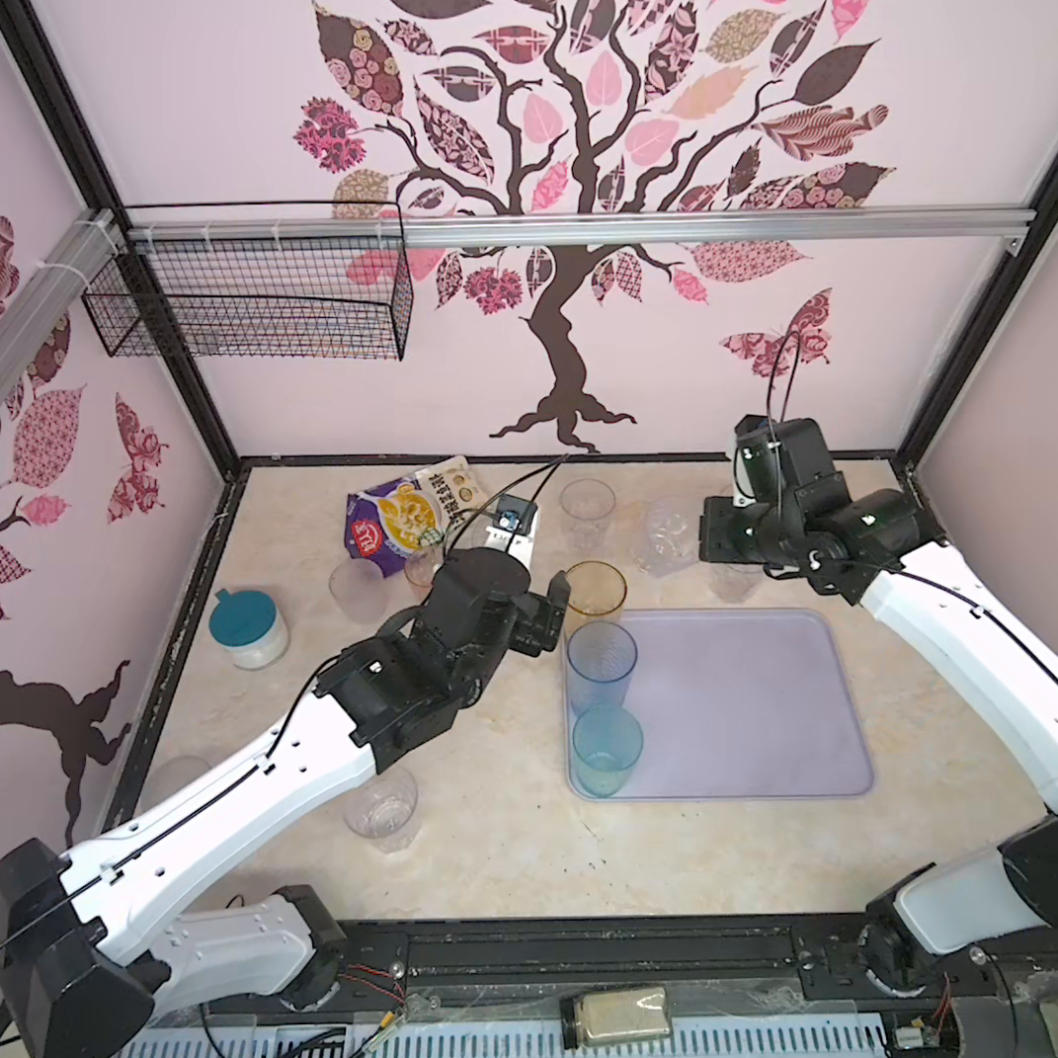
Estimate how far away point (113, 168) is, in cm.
87.9
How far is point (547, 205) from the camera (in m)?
0.937
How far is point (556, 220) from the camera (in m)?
0.949
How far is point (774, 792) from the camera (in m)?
0.875
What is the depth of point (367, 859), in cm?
83.5
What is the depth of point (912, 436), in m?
1.231
